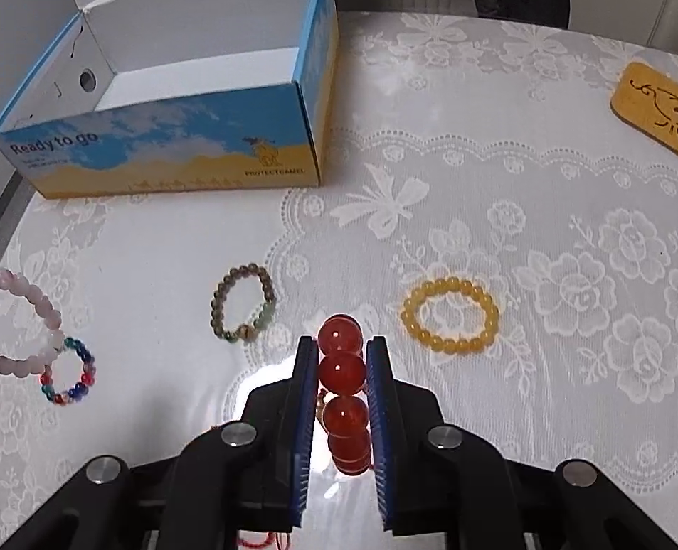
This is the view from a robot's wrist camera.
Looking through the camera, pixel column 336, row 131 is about 16.3 in away.
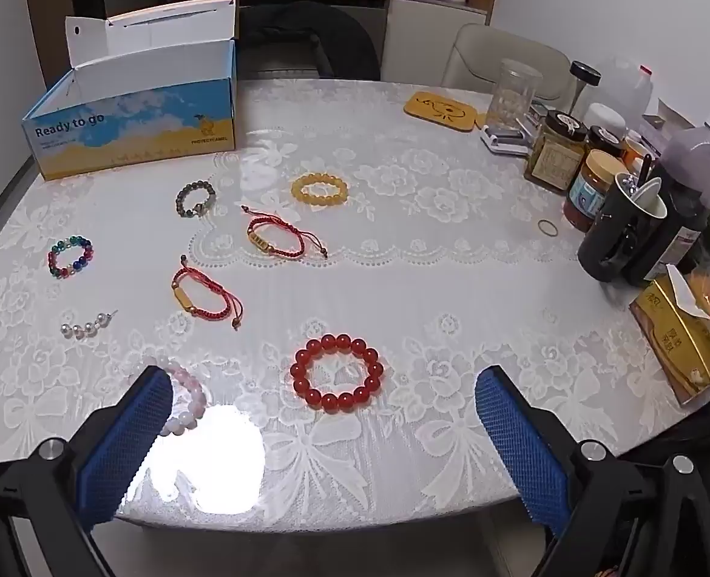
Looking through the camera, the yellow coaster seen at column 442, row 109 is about 26.3 in away.
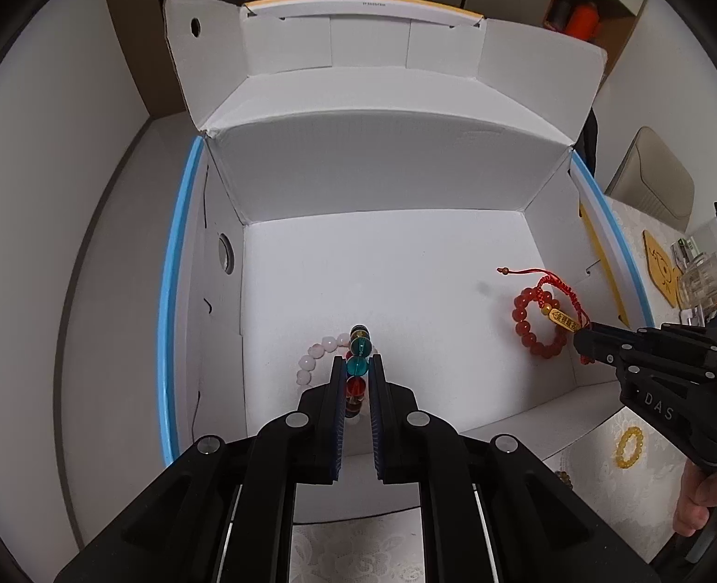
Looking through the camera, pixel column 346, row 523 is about 7.0 in away.
